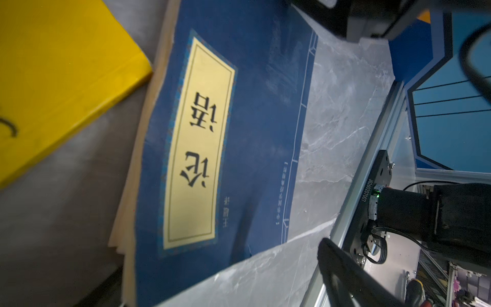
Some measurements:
Using the camera axes x right, y down, z forward, what are the x, y, z coordinates of the yellow book in cm?

(-6.4, -3.1, 6.7)

Where is the yellow label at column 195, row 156 located with respect to the camera? Answer as x, y, z in cm, with axes x right, y down, z forward.

(-2.6, 0.3, 10.1)

